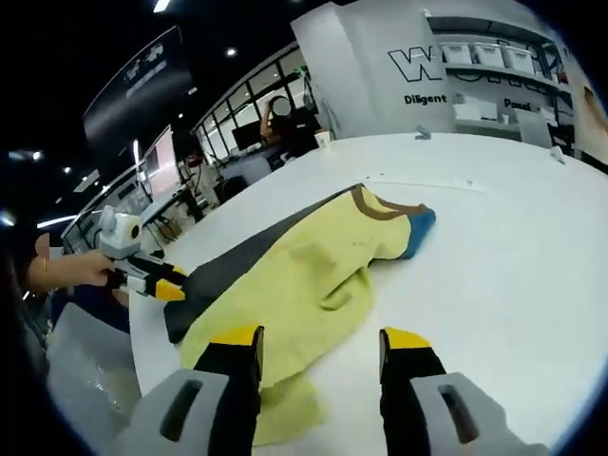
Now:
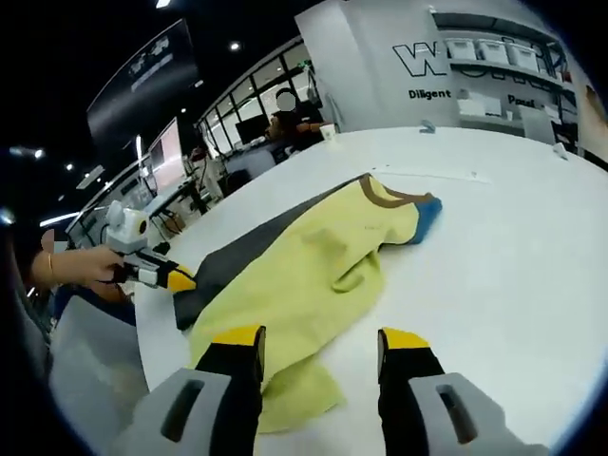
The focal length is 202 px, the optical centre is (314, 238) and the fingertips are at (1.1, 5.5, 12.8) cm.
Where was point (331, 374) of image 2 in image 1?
[319, 390]
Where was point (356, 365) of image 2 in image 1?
[344, 383]
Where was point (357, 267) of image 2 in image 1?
[346, 284]
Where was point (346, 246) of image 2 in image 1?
[334, 263]
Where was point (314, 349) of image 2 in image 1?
[302, 366]
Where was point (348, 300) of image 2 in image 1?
[336, 318]
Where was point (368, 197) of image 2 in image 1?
[359, 208]
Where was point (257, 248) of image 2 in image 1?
[247, 261]
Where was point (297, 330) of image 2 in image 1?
[285, 347]
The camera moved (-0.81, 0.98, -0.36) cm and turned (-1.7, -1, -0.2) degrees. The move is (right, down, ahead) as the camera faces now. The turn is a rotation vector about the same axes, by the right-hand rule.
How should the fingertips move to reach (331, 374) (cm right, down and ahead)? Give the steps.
In image 1: (319, 390)
Lens distortion: too large to triangulate
Estimated depth ≈ 13.6 cm
Right of the camera ≈ 1.4 cm
Down from the camera ≈ 11.0 cm
Offset = (right, down, depth) - fingertips = (1.4, 11.0, 13.6) - (1.1, 5.5, 12.8) = (0.3, 5.5, 0.8) cm
Would closing now pinch that exact spot? no
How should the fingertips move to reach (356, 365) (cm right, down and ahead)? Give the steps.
In image 1: (344, 383)
Lens distortion: too large to triangulate
Estimated depth ≈ 13.7 cm
Right of the camera ≈ 3.4 cm
Down from the camera ≈ 10.2 cm
Offset = (right, down, depth) - fingertips = (3.4, 10.2, 13.7) - (1.1, 5.5, 12.8) = (2.3, 4.7, 0.9) cm
Would closing now pinch that exact spot? no
